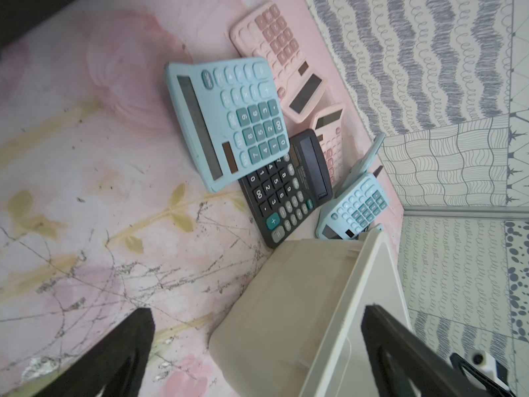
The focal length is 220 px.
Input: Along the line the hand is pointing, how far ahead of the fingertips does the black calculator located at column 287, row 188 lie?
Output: Measured along the approach axis, the fingertips are short of the black calculator located at column 287, row 188 by 9.3 in.
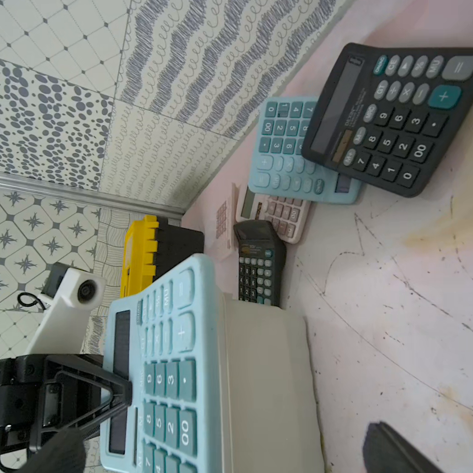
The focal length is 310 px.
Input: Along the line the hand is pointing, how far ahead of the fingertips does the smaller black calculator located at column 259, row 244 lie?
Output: Measured along the approach axis, the fingertips are short of the smaller black calculator located at column 259, row 244 by 15.6 in.
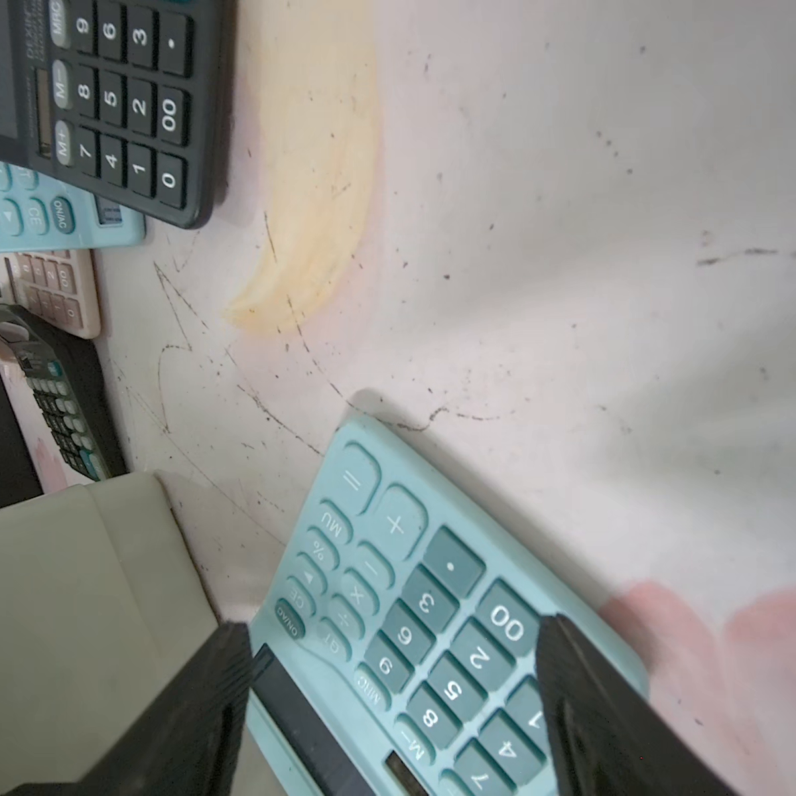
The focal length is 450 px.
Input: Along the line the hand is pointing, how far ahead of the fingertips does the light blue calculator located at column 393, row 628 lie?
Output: Measured along the approach axis, the fingertips are short of the light blue calculator located at column 393, row 628 by 1.8 in.
